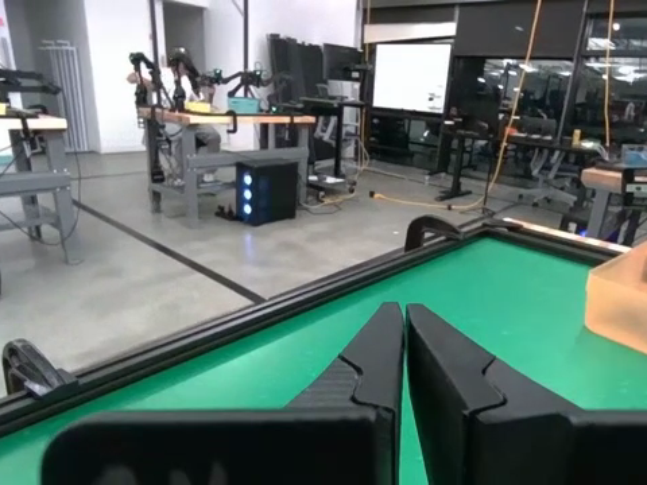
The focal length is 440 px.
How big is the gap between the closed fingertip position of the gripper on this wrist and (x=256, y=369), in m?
0.32

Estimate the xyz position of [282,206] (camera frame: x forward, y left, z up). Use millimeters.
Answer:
(3629, 327, 291)

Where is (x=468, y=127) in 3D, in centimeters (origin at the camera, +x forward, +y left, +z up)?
(427.3, -145.5, 115.5)

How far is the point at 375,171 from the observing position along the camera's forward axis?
567.5 cm

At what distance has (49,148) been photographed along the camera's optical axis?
2468 millimetres

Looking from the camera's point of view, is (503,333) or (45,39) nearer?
(503,333)

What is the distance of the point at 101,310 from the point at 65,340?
27.5 cm

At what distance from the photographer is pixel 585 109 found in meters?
4.10

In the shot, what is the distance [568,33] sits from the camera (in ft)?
13.16

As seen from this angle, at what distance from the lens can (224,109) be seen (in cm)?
344.2

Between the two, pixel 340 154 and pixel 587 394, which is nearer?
pixel 587 394

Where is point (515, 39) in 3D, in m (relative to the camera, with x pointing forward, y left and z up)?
(4.348, -1.985, 2.098)

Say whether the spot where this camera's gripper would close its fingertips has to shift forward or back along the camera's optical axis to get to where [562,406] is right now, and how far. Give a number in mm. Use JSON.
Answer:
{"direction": "back", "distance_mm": 52}

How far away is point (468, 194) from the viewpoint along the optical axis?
4710 mm

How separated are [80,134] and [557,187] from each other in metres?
5.40

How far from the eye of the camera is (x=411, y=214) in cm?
398.4

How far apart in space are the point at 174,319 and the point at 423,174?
4191 millimetres

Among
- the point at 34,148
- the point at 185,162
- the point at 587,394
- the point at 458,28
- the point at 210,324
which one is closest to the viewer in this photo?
the point at 587,394

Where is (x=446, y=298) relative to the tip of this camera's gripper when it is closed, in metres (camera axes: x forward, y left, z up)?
(0.443, -0.139, -0.052)

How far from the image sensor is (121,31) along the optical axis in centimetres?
511.6

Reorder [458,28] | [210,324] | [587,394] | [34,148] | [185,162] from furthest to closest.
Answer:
1. [458,28]
2. [185,162]
3. [34,148]
4. [210,324]
5. [587,394]

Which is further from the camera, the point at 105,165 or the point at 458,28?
the point at 105,165

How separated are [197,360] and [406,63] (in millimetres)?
5632

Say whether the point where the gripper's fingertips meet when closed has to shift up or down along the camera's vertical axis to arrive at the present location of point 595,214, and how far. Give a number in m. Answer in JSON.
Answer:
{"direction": "up", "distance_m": 0.147}

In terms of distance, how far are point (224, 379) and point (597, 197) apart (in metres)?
1.99

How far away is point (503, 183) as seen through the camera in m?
4.76

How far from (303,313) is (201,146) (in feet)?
11.36
